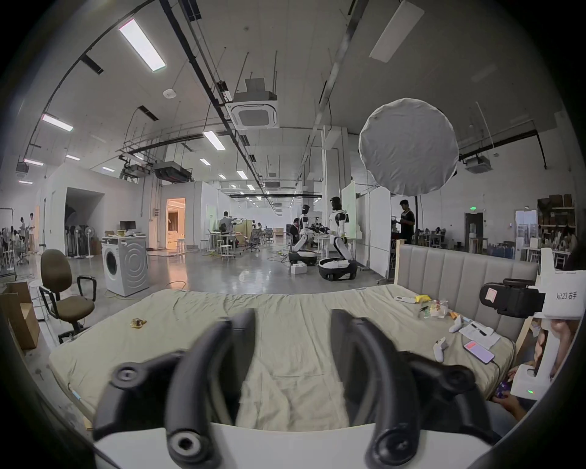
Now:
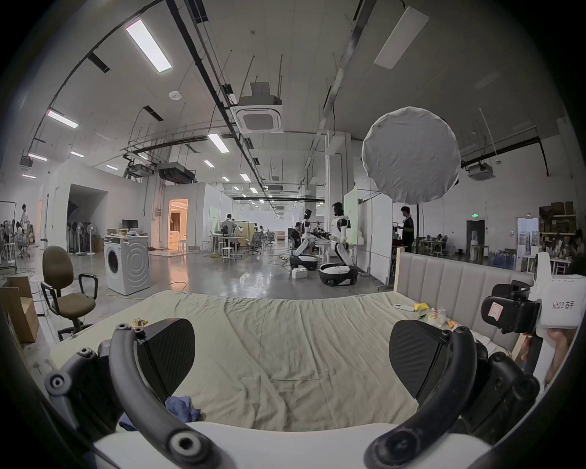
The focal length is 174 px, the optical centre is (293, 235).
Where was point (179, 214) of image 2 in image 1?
[176, 214]
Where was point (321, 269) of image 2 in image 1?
[321, 264]
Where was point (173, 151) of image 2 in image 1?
[169, 150]
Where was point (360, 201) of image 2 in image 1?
[357, 195]
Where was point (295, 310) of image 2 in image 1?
[295, 305]
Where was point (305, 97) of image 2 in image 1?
[300, 92]
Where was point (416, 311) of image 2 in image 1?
[417, 303]
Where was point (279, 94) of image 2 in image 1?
[274, 89]
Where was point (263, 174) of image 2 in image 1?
[260, 171]
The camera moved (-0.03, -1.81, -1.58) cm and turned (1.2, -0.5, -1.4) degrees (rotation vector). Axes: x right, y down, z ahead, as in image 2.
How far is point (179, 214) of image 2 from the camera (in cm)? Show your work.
Match in image 1: (176, 214)
Lens distortion: too large to triangulate
Depth ≈ 675.2 cm
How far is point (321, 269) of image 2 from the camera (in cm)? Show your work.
Match in image 1: (321, 264)
Lens distortion: small
Without the rotation = (321, 264) rotated by (-1.2, 0.5, 1.4) degrees = (322, 269)
Parallax in x = 322 - 321 = 1 px, too small to triangulate
Depth ≈ 330.6 cm
